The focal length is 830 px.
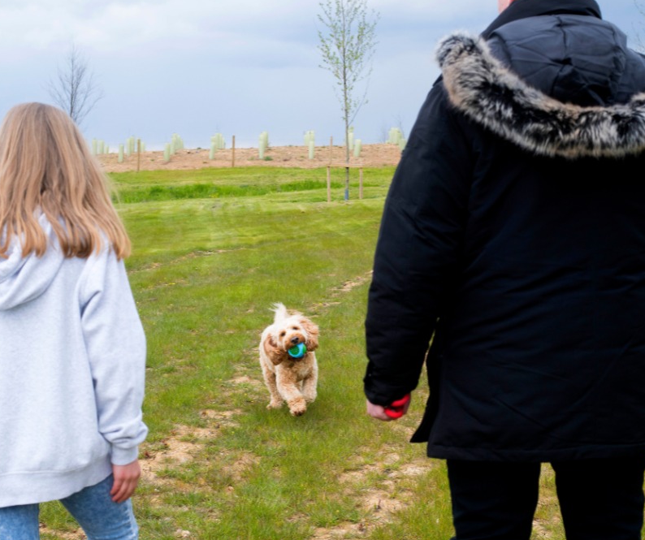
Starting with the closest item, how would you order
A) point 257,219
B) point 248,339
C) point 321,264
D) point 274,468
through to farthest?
point 274,468 < point 248,339 < point 321,264 < point 257,219

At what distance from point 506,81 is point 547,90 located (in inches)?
4.7

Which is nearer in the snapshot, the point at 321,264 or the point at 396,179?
the point at 396,179

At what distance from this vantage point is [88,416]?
99.2 inches

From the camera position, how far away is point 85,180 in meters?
2.64

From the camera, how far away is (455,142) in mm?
2355

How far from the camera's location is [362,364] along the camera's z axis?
8316 mm

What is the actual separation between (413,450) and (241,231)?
1593 cm

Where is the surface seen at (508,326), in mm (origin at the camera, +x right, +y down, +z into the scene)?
(525, 161, 2363)

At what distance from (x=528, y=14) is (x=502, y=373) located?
106cm

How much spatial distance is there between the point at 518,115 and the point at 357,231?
60.4 ft

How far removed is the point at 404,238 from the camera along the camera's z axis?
2410mm

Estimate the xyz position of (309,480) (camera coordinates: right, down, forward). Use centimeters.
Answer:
(-9, 136, 534)

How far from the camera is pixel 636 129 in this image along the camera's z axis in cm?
231

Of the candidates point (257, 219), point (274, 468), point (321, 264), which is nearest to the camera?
point (274, 468)

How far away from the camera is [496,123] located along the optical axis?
90.4 inches

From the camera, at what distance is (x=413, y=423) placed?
675cm

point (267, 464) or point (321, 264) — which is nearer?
point (267, 464)

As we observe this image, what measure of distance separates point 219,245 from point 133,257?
2230mm

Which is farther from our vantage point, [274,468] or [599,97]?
[274,468]

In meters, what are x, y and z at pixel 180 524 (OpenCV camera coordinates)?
(-0.81, 1.45, 4.69)

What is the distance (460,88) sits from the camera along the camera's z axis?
7.65 ft

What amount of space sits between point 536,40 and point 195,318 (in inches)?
353
